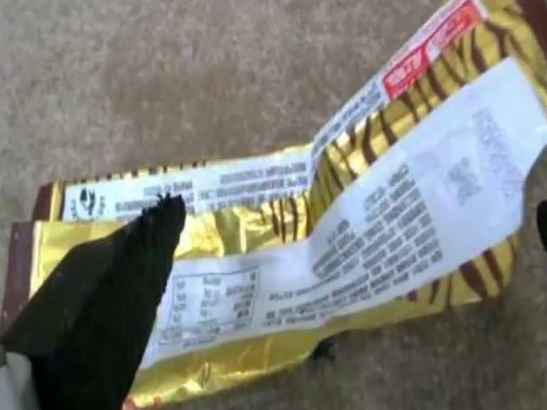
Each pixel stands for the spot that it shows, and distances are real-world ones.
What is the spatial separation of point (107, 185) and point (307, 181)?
0.080 metres

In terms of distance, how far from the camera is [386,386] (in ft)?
0.444

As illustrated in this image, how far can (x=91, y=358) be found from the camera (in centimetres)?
8.4

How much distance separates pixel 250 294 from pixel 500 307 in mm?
82

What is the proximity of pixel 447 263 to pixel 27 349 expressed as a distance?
0.099 metres

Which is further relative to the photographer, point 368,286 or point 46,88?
point 46,88

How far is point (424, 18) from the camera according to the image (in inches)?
6.88

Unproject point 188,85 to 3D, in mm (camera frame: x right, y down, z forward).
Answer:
(-37, -40, 198)

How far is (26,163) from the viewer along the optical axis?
210mm

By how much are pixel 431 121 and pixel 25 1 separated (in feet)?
0.731

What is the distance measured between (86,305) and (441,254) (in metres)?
0.089

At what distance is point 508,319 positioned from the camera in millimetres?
130

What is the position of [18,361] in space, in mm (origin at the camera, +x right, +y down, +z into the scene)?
(-40, 19, 74)

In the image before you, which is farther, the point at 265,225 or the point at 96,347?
the point at 265,225

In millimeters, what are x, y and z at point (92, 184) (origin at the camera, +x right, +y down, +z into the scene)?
(-71, -6, 183)

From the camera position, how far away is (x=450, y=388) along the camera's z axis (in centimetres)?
12.9

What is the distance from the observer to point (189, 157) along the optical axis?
18.7cm

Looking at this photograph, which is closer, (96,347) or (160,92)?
(96,347)

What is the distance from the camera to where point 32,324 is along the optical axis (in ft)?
0.266

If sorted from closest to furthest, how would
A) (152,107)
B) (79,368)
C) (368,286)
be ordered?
(79,368)
(368,286)
(152,107)

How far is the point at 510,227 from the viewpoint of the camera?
0.355 ft

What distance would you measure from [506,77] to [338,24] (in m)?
0.086

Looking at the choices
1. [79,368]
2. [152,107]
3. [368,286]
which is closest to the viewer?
[79,368]
